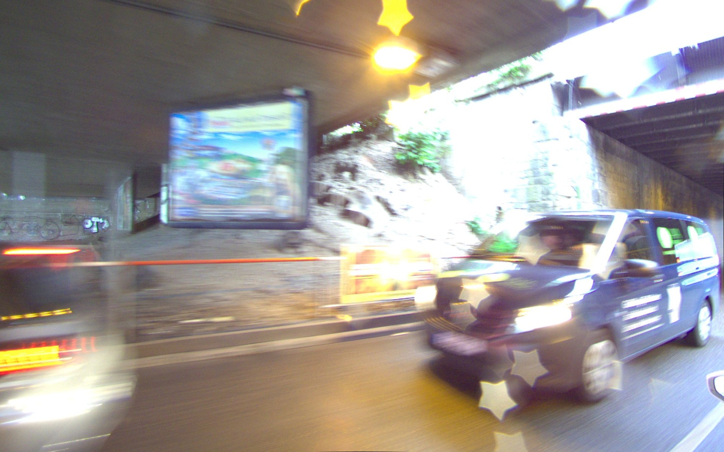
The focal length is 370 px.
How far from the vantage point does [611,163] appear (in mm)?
12082

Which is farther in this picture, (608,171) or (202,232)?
(608,171)

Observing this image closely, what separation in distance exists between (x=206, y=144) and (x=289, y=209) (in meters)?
2.71

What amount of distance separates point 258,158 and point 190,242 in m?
2.75

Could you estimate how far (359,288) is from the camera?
593 centimetres

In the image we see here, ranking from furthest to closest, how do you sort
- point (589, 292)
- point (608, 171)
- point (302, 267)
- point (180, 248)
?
1. point (608, 171)
2. point (180, 248)
3. point (302, 267)
4. point (589, 292)

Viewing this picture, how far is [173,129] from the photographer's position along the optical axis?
30.0ft

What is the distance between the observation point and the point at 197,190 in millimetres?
8903

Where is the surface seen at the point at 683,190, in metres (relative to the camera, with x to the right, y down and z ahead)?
(16.66, -1.91, 19.38)

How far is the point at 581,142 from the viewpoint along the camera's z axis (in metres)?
10.5

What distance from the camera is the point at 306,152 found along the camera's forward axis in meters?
7.87

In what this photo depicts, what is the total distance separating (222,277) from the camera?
270 inches

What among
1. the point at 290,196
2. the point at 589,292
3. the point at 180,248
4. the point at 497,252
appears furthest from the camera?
the point at 180,248

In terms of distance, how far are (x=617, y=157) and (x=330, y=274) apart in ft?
36.2

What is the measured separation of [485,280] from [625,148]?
497 inches

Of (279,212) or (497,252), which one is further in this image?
(279,212)

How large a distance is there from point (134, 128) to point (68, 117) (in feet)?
5.43

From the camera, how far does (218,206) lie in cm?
865

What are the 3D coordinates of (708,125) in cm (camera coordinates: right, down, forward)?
(1094, -316, 1181)

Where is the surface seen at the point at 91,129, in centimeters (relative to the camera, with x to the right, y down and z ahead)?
(-884, -309, 1200)

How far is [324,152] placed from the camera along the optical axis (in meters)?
16.6

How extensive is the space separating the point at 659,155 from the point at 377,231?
44.8 feet
